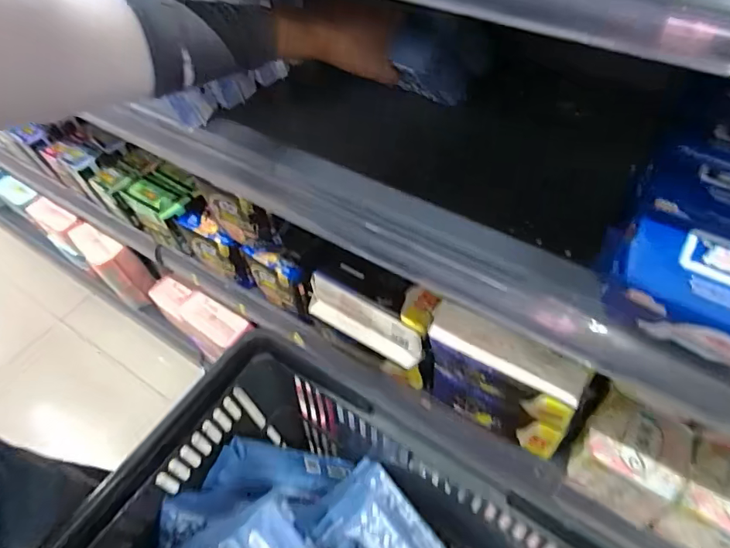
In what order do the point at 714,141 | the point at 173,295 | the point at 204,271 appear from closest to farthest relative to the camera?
1. the point at 714,141
2. the point at 204,271
3. the point at 173,295

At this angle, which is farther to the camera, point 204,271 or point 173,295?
point 173,295

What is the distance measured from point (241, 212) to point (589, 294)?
17.63 inches

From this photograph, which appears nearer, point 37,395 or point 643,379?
point 643,379

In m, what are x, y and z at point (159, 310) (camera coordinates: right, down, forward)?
(-0.475, 0.082, 1.140)

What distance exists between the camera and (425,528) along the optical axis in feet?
1.658

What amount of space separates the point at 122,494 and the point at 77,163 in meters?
0.609

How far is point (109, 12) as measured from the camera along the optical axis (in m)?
0.326

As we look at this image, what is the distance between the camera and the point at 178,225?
0.768 metres

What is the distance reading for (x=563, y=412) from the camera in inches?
18.48

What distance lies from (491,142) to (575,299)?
273 mm

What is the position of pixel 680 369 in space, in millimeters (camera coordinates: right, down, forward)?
(221, 66, 315)

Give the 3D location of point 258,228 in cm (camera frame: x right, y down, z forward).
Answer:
(-14.4, -6.4, 65.3)

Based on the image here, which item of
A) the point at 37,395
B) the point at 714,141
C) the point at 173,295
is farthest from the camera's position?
the point at 37,395

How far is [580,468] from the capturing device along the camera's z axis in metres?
0.536

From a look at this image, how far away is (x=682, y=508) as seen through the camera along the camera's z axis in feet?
1.555

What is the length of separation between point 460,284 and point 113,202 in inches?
27.58

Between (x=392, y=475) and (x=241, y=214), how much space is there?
1.225ft

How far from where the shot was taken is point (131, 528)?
0.488 m

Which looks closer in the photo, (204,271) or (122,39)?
(122,39)

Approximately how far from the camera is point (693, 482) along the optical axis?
475 millimetres

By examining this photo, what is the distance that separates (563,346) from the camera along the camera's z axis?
0.358 metres

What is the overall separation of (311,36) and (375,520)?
0.436 meters
